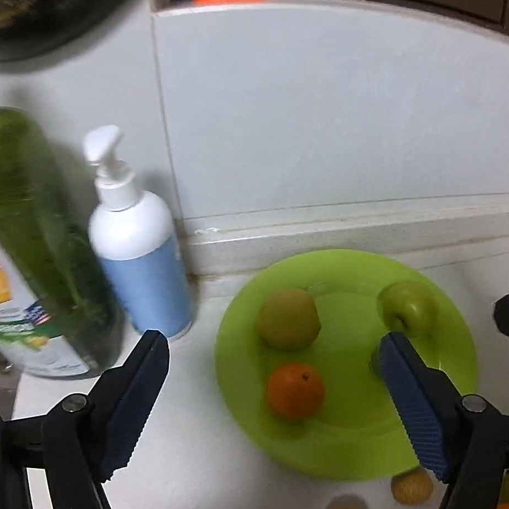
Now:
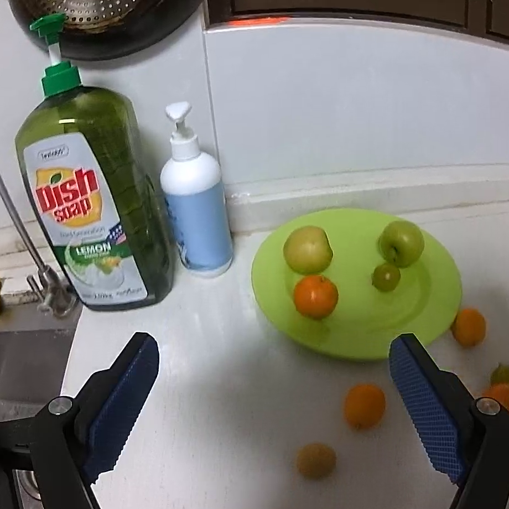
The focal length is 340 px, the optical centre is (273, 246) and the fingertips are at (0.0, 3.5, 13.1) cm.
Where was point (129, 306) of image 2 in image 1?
[71, 378]
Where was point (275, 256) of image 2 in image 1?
[248, 321]
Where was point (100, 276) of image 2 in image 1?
[28, 353]
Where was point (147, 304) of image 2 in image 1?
[91, 375]
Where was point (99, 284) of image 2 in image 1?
[30, 359]
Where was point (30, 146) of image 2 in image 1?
out of view
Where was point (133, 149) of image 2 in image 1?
[42, 200]
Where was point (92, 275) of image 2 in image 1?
[19, 351]
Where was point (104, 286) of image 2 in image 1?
[36, 361]
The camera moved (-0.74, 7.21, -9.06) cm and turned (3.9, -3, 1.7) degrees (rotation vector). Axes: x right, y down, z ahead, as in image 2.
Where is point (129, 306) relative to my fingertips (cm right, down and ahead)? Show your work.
Same point in image 1: (71, 378)
Lens distortion: too large to triangulate
Depth ≈ 33.1 cm
Right of the camera ≈ -15.1 cm
Down from the camera ≈ 6.3 cm
From the fingertips = (right, down, depth) − fingertips = (-15.1, 6.3, 33.1) − (0.0, 3.5, 13.1) = (-15.1, 2.8, 20.0) cm
Is that point where the fingertips would close? no
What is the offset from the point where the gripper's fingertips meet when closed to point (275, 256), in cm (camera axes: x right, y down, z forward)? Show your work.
Same point in image 1: (248, 321)
Lens distortion: small
Without the rotation = (248, 321) rotated by (-3.9, 3, -1.7) degrees = (268, 346)
Shift in y = 346 − 256 = 90 px
Pixels from centre = 346 − 246 = 100 px
Depth = (focal length × move down − pixels from centre × move ahead) / shift = (340 × 7.21 − 100 × (-9.06)) / 90 = (2451.4 − (-906)) / 90 = 3357.4 / 90 = 37.3 cm
Right of the camera = (x − centre x) × depth / focal length = (275 − 273) × 37.3 / 340 = 0.2 cm
Down from the camera = (y − centre y) × depth / focal length = (256 − 246) × 37.3 / 340 = 1.1 cm
From the fingertips = (right, down, depth) − fingertips = (0.2, 1.1, 37.3) − (0.0, 3.5, 13.1) = (0.2, -2.4, 24.2) cm
Is that point where the fingertips would close? no
